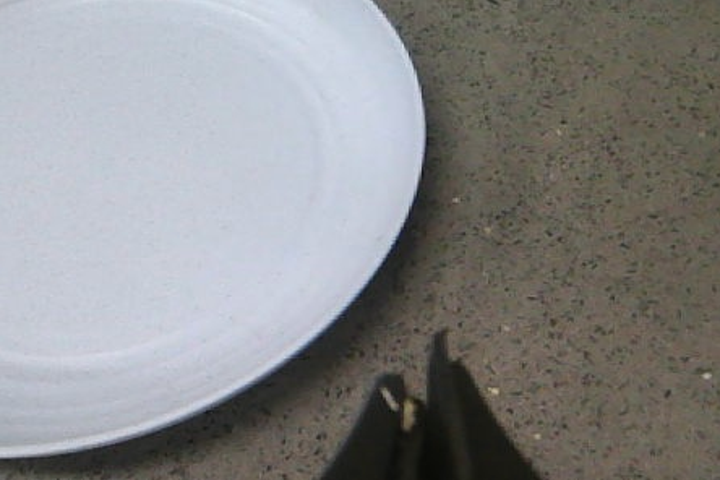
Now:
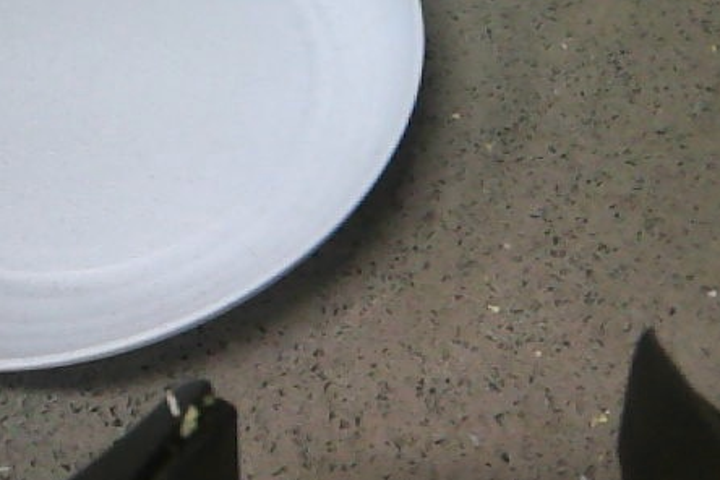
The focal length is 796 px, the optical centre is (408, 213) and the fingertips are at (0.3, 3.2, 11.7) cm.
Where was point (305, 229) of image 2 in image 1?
[309, 314]
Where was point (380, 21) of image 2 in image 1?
[383, 111]
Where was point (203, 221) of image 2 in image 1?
[211, 305]
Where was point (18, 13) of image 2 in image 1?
[38, 103]
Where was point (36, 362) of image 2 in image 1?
[49, 449]
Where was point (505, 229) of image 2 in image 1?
[504, 311]
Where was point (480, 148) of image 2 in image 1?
[479, 231]
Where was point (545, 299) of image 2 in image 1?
[544, 381]
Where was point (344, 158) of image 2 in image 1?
[348, 243]
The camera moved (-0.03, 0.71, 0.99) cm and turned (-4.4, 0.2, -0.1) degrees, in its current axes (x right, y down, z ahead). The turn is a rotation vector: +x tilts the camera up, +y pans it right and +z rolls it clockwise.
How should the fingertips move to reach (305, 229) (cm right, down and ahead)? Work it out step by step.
Same point in image 1: (309, 314)
Lens distortion: small
Without the rotation = (309, 314) rotated by (4.4, -0.2, 0.1) degrees = (307, 252)
Shift in y = 252 - 229 = 23 px
Pixels from centre = 252 - 213 = 39 px
Depth = (focal length * move down - pixels from centre * move ahead) / shift = (796 * 0.71 - 39 * 0.99) / 23 = (565.16 - 38.61) / 23 = 526.55 / 23 = 22.9 cm
Right of the camera = (x - centre x) * depth / focal length = (305 - 408) * 22.9 / 796 = -3.0 cm
Down from the camera = (y - centre y) * depth / focal length = (229 - 213) * 22.9 / 796 = 0.5 cm
Offset = (right, down, depth) - fingertips = (-3.0, 0.5, 22.9) - (0.3, 3.2, 11.7) = (-3.3, -2.7, 11.2) cm
Is that point where the fingertips would close? no
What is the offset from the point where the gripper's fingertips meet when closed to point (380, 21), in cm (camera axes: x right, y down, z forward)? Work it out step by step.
Same point in image 1: (383, 111)
Lens distortion: small
Without the rotation = (383, 111) rotated by (4.4, -0.2, 0.1) degrees = (380, 48)
Shift in y = 48 - 21 = 27 px
Pixels from centre = 48 - 213 = -165 px
Depth = (focal length * move down - pixels from centre * move ahead) / shift = (796 * 0.71 - (-165) * 0.99) / 27 = (565.16 - (-163.35)) / 27 = 728.51 / 27 = 27.0 cm
Right of the camera = (x - centre x) * depth / focal length = (380 - 408) * 27.0 / 796 = -0.9 cm
Down from the camera = (y - centre y) * depth / focal length = (21 - 213) * 27.0 / 796 = -6.5 cm
Offset = (right, down, depth) - fingertips = (-0.9, -6.5, 27.0) - (0.3, 3.2, 11.7) = (-1.2, -9.7, 15.3) cm
Is that point where the fingertips would close? no
